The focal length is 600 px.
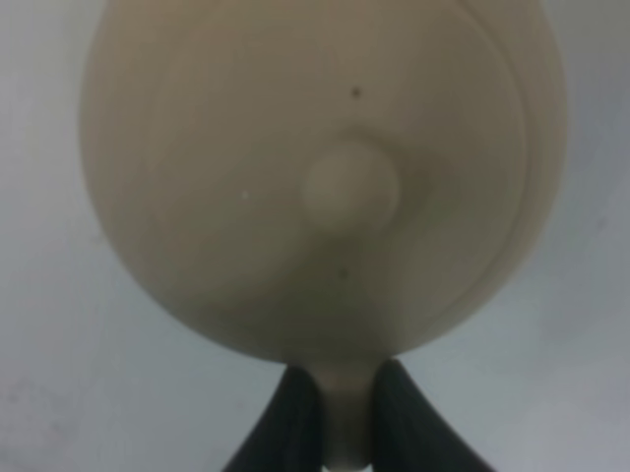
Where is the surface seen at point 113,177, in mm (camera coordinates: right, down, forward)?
(-52, -15, 154)

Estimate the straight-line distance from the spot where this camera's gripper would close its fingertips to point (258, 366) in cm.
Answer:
6.2

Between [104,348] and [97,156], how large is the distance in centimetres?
5.8

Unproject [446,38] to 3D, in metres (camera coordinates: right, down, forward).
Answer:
(0.030, -0.046, 0.141)

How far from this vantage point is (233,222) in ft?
0.49

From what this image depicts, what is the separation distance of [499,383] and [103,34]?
5.76 inches

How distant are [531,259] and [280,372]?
7.9cm

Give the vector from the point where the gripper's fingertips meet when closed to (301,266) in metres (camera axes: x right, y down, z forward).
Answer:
(-0.006, -0.022, 0.031)

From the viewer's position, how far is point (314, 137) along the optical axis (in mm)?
143

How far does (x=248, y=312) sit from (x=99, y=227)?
4.6cm

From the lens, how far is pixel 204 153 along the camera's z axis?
0.474 ft

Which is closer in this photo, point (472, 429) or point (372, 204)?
point (372, 204)

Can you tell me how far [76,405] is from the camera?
0.18 m

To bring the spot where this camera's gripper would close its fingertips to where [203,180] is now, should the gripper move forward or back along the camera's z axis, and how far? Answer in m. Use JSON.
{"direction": "forward", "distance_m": 0.026}

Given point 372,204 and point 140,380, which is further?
point 140,380

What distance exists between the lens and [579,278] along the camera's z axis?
17.1 cm

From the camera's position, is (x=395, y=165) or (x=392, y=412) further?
(x=395, y=165)

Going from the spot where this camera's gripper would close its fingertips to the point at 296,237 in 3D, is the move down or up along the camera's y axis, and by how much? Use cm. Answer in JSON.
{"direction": "up", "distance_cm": 3.0}

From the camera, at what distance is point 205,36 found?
0.457ft

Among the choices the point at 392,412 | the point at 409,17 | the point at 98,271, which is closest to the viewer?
the point at 392,412

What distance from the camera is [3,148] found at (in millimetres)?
156

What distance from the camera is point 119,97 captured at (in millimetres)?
147

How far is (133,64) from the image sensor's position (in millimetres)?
145

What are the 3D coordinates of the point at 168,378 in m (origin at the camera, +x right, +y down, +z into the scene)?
(-0.044, 0.042, 0.179)

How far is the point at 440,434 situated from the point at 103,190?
108mm

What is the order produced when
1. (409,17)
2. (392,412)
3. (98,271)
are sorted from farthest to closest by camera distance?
1. (98,271)
2. (409,17)
3. (392,412)

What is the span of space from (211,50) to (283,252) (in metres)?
0.05
